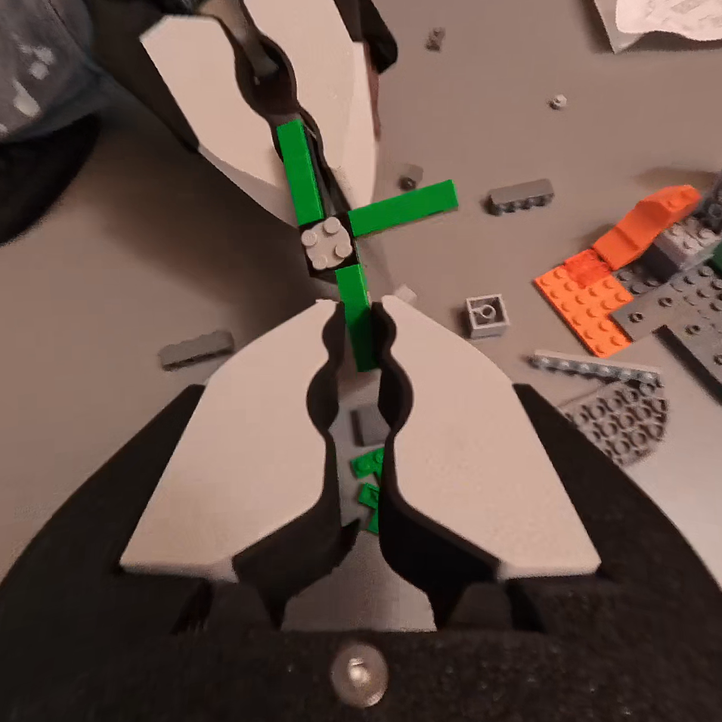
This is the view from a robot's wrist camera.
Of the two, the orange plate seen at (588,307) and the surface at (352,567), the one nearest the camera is the surface at (352,567).
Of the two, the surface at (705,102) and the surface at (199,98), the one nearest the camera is the surface at (199,98).
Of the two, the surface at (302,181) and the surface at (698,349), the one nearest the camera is the surface at (302,181).
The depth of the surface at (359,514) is 19.8 centimeters.
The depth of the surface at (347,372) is 22.1 centimeters.
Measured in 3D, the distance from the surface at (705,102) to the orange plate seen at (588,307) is 15.8 centimeters.
